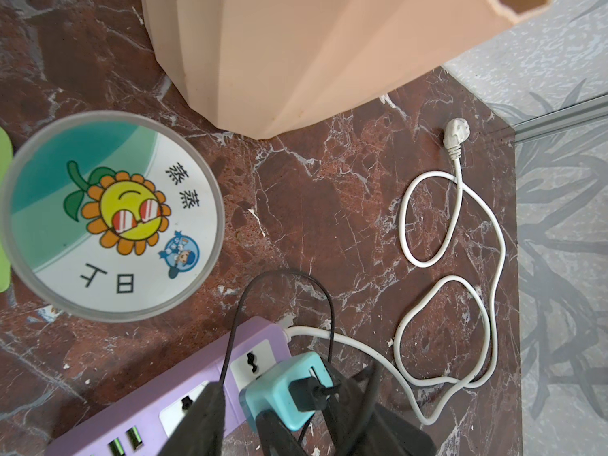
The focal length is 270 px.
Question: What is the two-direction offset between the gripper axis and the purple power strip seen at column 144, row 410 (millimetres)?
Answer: left 81 millimetres, down 71 millimetres

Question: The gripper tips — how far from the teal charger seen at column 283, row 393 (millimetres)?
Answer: 56 millimetres

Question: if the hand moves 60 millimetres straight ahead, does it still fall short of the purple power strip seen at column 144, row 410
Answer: nope

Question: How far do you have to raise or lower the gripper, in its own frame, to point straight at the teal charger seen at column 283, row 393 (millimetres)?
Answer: down 46 millimetres

